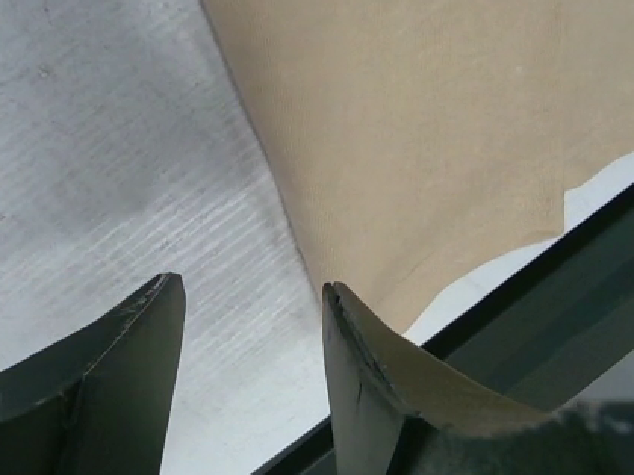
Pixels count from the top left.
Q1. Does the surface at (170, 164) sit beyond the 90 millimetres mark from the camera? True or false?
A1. True.

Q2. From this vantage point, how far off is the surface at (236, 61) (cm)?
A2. 15.1

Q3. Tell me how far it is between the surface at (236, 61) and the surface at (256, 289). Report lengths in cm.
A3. 8.2

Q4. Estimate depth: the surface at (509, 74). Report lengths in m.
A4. 0.202

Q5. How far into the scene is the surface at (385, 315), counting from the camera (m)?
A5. 0.242

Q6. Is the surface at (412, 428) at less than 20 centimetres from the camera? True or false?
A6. True.

